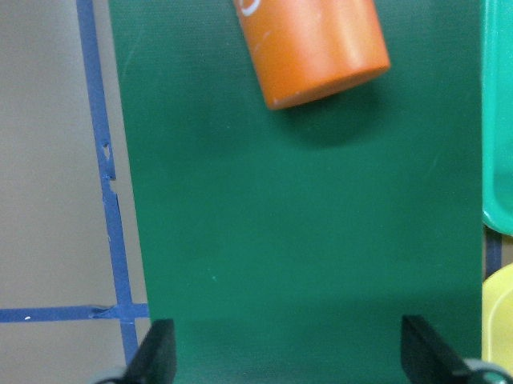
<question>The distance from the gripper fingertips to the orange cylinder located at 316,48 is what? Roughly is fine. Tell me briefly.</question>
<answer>112 mm from the fingertips.</answer>
